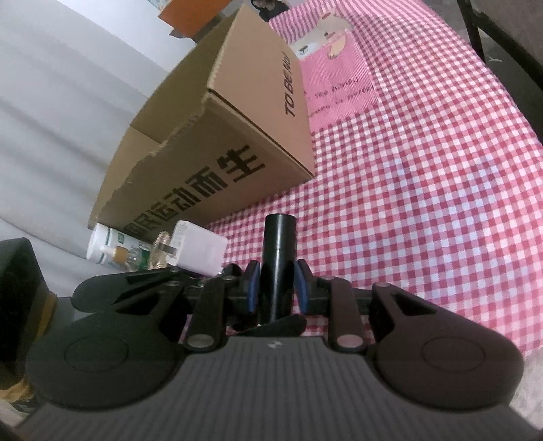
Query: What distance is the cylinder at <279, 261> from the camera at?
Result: It's roughly 13.8 cm from the lens.
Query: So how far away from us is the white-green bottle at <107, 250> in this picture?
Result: 25.6 cm or so.
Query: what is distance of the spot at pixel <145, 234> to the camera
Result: Estimated at 31.1 cm.
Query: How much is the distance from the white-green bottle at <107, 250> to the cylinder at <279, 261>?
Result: That's roughly 23.5 cm.
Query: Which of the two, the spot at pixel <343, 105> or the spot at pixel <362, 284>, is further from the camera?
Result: The spot at pixel <343, 105> is further.
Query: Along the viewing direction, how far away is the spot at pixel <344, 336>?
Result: It's roughly 6.0 cm from the lens.
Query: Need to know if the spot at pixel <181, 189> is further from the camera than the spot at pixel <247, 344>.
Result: yes
